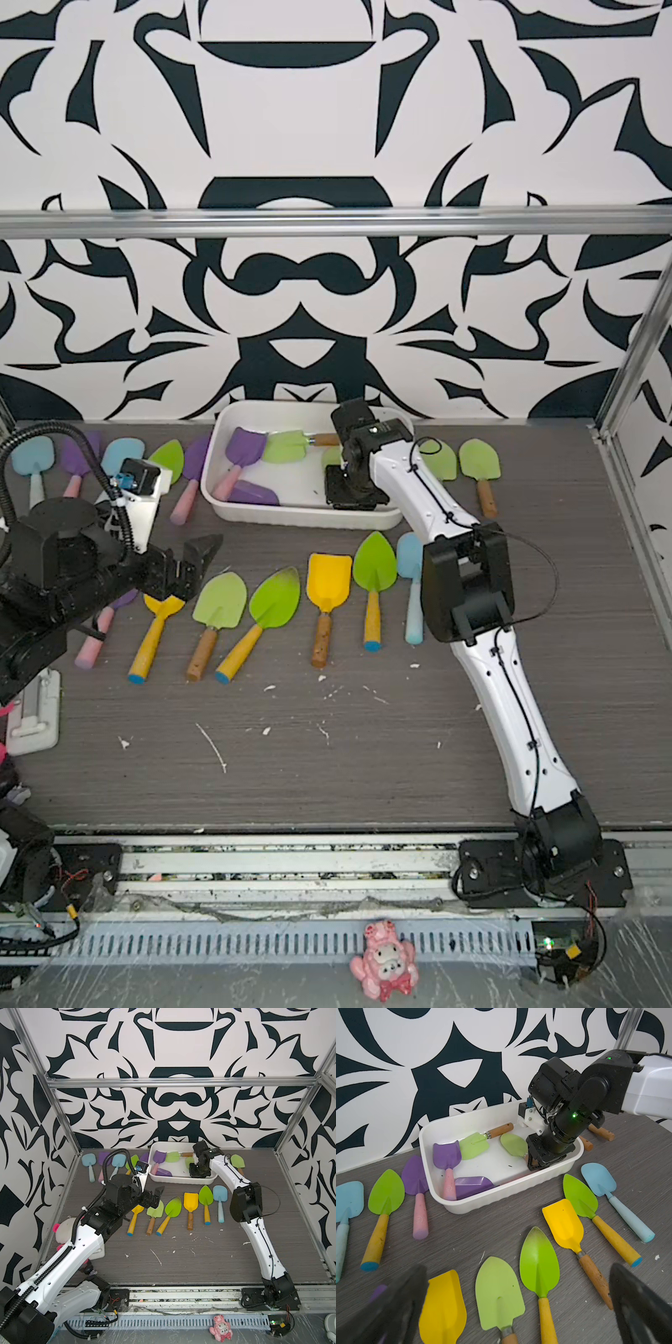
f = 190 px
(1) How far in front of the end effector tip, along its axis, is the green indicator light at <574, 1116>? (in cm) A rough figure will do. Digits only.
Solution: 24
(2) How far does the hand have to reach forward to get level with the white plastic storage box at <501, 1194>? (in cm) A rough figure will do. Digits only.
Solution: 26
(3) From what the wrist cam shows, up or down to be dead-on the green indicator light at <574, 1116>?
Solution: up
(4) How far left/right must the TCP travel to sit in line with the green indicator light at <574, 1116>? (in cm) A rough figure will do. Digits only. Count right as positive.
Solution: +10
